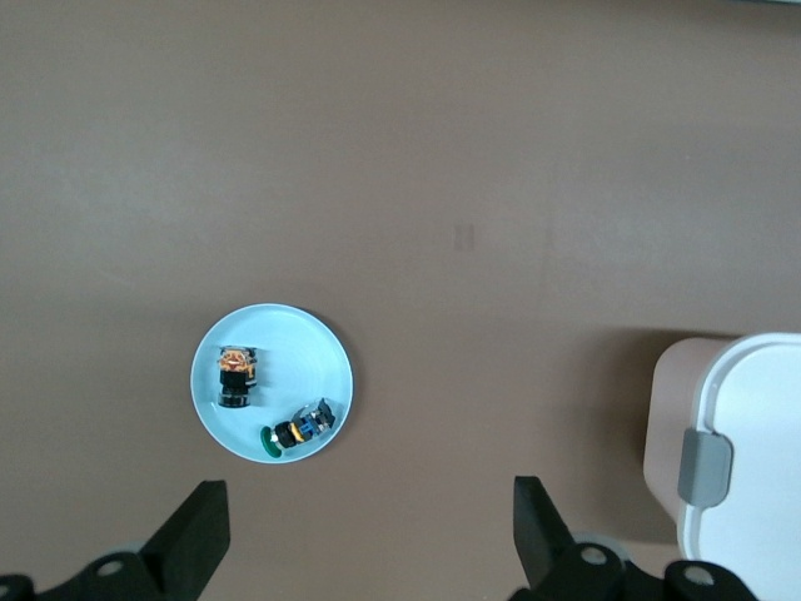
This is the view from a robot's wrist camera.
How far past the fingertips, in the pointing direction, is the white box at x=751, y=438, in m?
0.237 m from the fingertips.
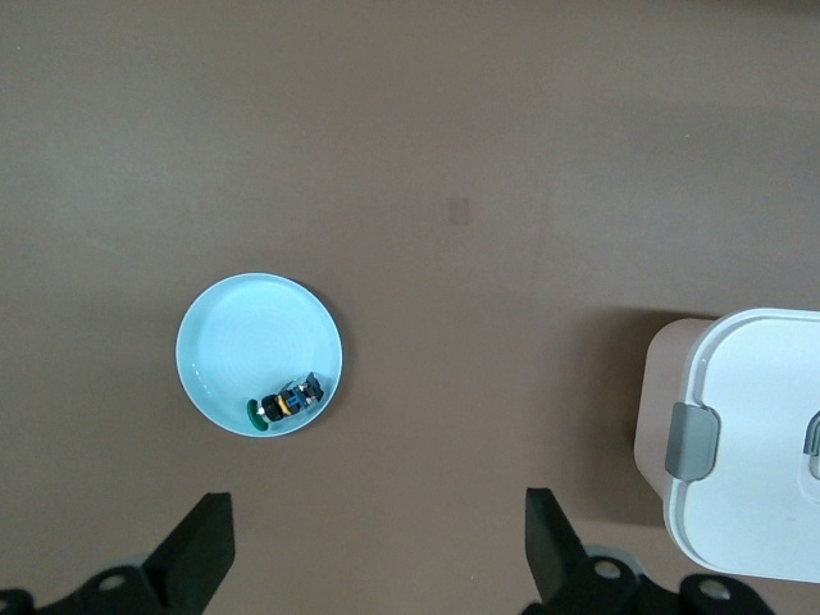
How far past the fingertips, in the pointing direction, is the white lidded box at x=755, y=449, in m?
0.249 m from the fingertips.
